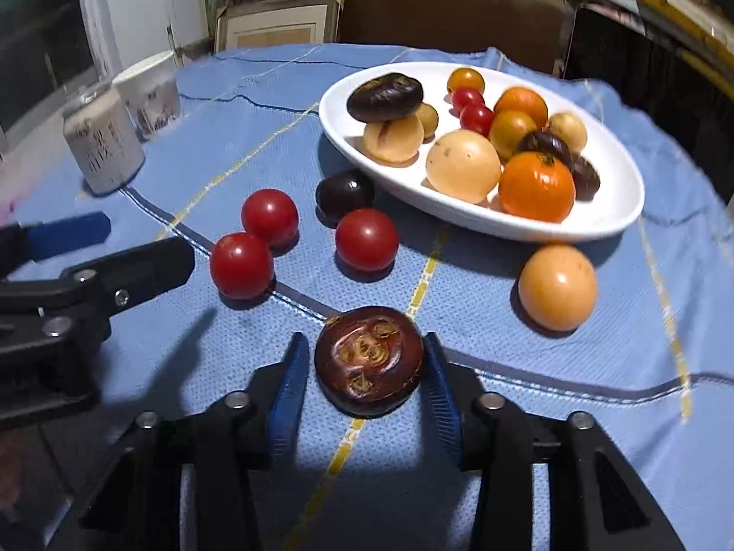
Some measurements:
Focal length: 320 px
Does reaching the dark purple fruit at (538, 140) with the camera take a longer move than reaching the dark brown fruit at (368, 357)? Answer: Yes
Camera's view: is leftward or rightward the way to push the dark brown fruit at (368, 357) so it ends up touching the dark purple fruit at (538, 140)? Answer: Rightward
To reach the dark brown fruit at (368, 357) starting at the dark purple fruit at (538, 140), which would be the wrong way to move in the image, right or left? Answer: Right
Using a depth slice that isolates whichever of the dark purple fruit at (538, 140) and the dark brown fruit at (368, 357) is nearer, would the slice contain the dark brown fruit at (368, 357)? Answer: Yes
